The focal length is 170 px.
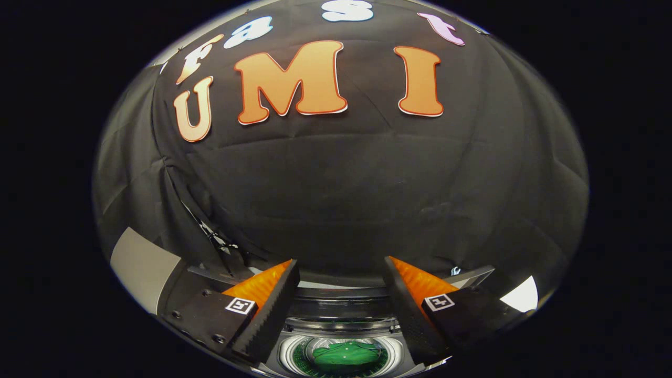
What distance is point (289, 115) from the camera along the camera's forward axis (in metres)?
0.49

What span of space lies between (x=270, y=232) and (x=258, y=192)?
27.5 centimetres

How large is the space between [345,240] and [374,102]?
2.178 ft

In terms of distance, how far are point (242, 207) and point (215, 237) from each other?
539 millimetres

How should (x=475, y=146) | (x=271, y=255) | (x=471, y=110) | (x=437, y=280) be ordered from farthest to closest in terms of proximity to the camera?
(x=271, y=255) → (x=475, y=146) → (x=471, y=110) → (x=437, y=280)

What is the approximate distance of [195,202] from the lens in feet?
2.58

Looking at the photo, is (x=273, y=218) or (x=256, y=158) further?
(x=273, y=218)

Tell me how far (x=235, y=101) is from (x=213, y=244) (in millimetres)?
1066

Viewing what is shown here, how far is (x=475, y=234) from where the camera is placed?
68.6cm

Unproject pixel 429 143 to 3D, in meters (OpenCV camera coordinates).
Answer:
(0.305, -0.207, 0.508)

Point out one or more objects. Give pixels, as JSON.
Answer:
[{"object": "washing machine", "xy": [338, 319]}, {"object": "round drum", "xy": [293, 353]}, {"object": "green garment", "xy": [344, 354]}, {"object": "pale raised band", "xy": [336, 285]}]

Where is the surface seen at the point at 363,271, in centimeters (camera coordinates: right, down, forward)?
(13.7, 50.8, 92.2)

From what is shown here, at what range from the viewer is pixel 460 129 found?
1.510ft

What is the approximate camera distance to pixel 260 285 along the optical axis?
0.10 m

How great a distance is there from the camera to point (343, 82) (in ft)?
1.36

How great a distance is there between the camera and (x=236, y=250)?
1.11 meters

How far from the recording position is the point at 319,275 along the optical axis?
1009 mm

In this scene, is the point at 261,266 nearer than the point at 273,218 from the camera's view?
No
